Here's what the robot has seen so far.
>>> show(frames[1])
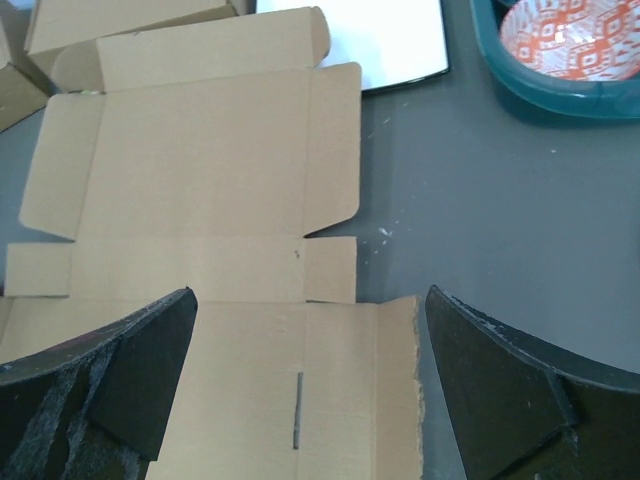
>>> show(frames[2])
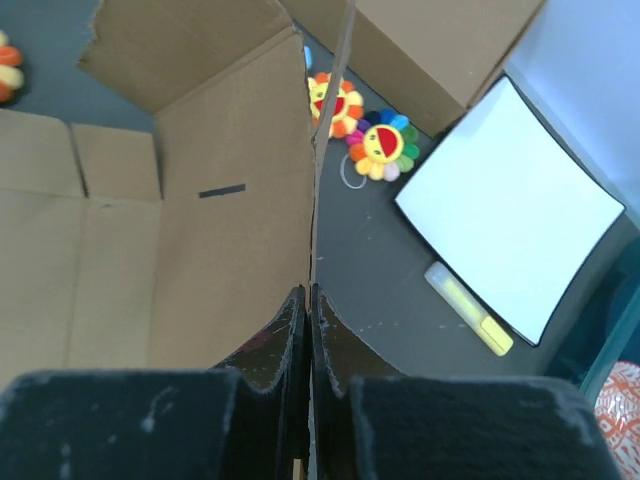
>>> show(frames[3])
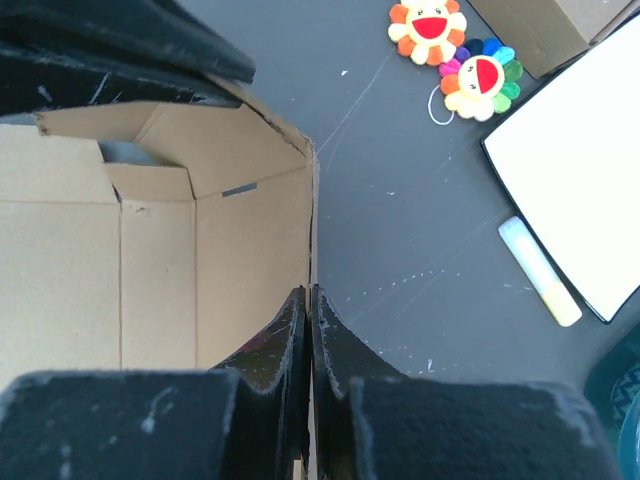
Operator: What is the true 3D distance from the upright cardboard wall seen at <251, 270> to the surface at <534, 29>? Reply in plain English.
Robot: ~0.321m
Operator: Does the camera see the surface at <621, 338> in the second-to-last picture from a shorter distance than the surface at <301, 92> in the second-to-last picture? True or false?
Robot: False.
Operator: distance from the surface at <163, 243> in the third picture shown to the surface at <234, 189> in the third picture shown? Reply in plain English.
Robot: Best guess: 0.110m.
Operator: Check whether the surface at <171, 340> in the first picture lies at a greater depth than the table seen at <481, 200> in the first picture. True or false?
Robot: False.
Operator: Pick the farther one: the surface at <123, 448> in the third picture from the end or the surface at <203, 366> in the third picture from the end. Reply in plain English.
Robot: the surface at <203, 366> in the third picture from the end
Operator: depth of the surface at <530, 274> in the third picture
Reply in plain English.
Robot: 0.369m, roughly.
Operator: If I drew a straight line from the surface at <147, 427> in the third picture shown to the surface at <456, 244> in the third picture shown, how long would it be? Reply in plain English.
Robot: They're about 0.361m apart.
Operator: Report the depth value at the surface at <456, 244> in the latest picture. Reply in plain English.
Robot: Estimated at 0.363m.
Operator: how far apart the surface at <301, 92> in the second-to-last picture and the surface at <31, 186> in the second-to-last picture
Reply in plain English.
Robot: About 0.249m, straight-line.
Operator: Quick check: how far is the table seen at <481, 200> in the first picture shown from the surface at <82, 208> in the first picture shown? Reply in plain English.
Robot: I'd say 0.410m.
